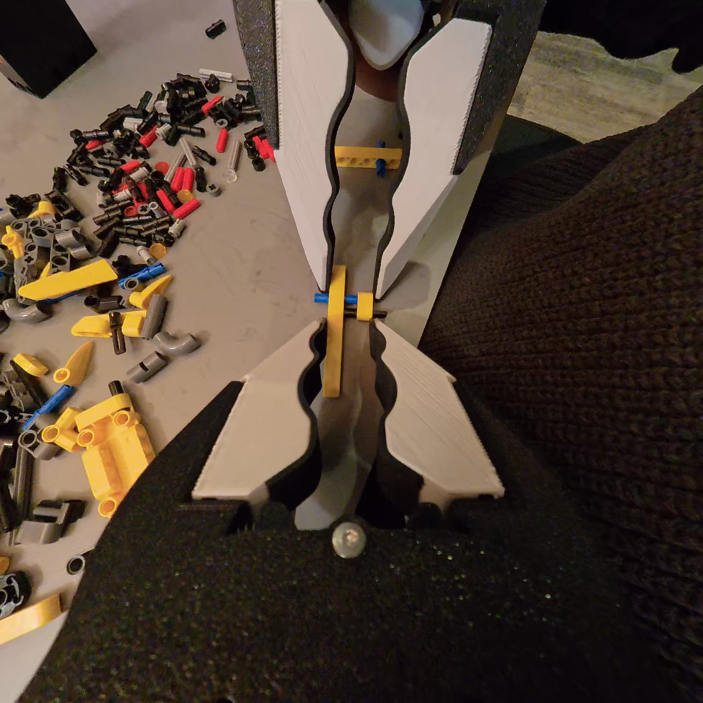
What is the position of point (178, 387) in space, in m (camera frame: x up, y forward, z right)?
(-0.018, 0.147, -0.086)

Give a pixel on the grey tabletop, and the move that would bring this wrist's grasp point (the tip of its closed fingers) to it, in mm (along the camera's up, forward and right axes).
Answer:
(243, 235), offset (53, 20, -63)

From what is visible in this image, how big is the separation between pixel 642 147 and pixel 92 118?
0.303 meters

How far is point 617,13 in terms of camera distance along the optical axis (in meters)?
0.168

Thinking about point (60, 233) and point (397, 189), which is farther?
point (60, 233)

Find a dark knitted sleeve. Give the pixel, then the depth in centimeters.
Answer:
(570, 304), 10.3 centimeters

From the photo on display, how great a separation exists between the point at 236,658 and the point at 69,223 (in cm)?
22.0

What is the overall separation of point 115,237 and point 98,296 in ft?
0.129

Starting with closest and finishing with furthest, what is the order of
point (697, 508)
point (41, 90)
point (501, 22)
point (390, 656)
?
point (390, 656) → point (697, 508) → point (501, 22) → point (41, 90)

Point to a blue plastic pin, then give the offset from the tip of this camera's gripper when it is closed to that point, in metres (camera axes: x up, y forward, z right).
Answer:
(323,298), offset (0.014, 0.004, -0.015)

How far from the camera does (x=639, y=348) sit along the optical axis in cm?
8.1

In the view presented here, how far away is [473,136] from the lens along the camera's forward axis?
0.106 metres

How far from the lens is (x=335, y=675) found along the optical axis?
38mm

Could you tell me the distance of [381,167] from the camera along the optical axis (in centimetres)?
18.0

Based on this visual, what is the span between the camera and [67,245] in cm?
15.6

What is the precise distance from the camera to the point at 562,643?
41mm

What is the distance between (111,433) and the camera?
0.138m

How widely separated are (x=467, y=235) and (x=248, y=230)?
0.132 m

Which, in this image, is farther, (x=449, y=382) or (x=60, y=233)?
(x=60, y=233)

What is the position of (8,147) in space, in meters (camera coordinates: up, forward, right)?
(0.131, 0.188, -0.219)

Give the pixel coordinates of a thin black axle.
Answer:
[374, 313]
